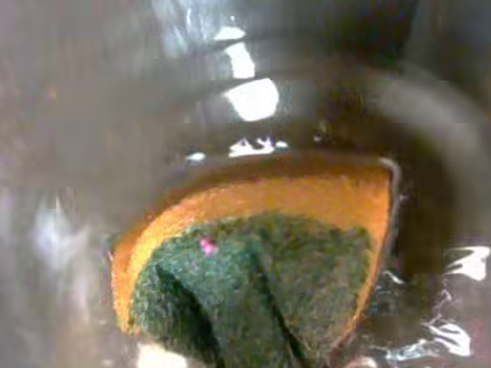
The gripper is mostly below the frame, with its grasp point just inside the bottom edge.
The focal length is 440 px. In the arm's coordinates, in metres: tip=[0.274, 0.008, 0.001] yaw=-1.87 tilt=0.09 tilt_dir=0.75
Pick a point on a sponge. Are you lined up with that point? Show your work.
Sponge: at (258, 273)
Where the gripper would land: (266, 341)
Offset right in the image ≈ 0.000 m
Offset up in the image ≈ 0.029 m
Image right, in the arm's axes = (cos(yaw), sin(yaw)) = (cos(-1.87), sin(-1.87)) = (-0.295, -0.956)
Image up, in the arm's axes = (-sin(yaw), cos(yaw)) = (0.956, -0.295)
Move = offset right × image right + offset up × image up = 0.000 × (-0.295, -0.956) + 0.029 × (0.956, -0.295) = (0.028, -0.009) m
Goal = tip + move = (0.274, 0.008) + (0.028, -0.009) = (0.302, -0.001) m
Length of the move = √(0.028² + (-0.009)²) = 0.029 m
Lined up (within 0.02 m)? 0.029 ≥ 0.02, so no
